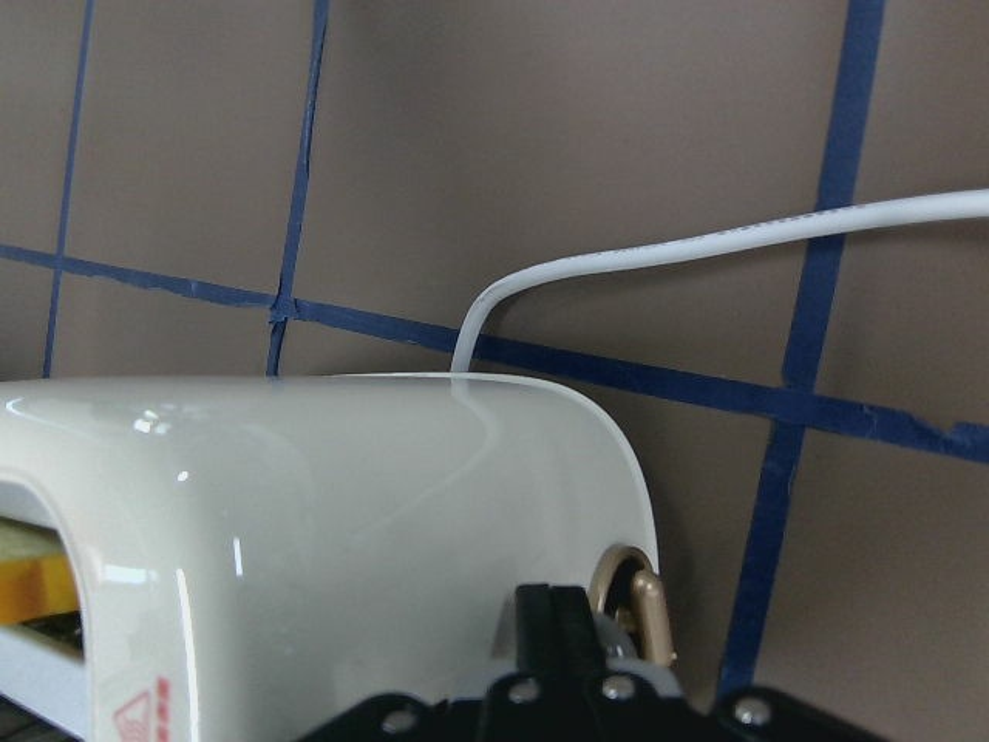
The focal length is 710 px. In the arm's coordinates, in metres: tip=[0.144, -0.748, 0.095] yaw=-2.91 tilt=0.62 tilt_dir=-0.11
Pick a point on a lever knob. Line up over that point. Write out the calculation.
Lever knob: pixel (637, 609)
Going straight down, the gripper lands at: (627, 600)
Offset right in the image ~ 0.002 m
Offset up in the image ~ -0.003 m
Image right, in the arm's axes = (cos(yaw), sin(yaw)) = (cos(-2.91), sin(-2.91)) = (-0.973, -0.230)
Image up, in the arm's axes = (-sin(yaw), cos(yaw)) = (0.230, -0.973)
Move = offset right * image right + offset up * image up = 0.002 * (-0.973, -0.230) + (-0.003) * (0.230, -0.973) = (-0.003, 0.002) m
New position = tip + move = (0.144, -0.748) + (-0.003, 0.002) = (0.141, -0.746) m
Distance to move = sqrt((-0.003)**2 + 0.002**2) = 0.004 m
Lined up before moving (within 0.02 m)? 0.004 < 0.02, so yes
